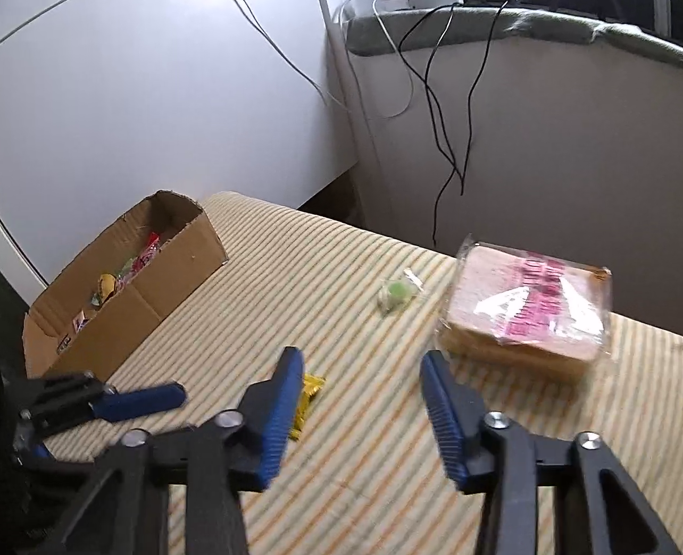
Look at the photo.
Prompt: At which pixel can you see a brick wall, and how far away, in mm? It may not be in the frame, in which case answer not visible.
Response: not visible

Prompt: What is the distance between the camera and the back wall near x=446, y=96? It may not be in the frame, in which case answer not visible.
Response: About 448mm

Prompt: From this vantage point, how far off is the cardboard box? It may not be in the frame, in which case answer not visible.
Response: About 281mm

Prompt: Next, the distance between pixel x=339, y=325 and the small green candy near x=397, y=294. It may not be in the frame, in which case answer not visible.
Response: About 49mm

